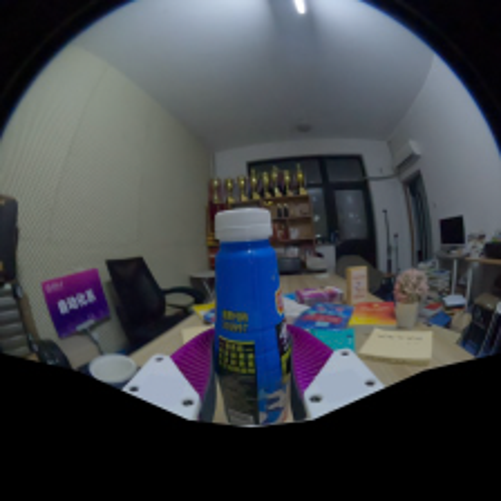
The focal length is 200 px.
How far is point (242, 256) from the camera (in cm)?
9.7
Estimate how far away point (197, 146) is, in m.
3.056
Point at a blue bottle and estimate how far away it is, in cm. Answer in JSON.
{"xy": [247, 314], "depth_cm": 9.5}
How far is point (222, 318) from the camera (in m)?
0.100
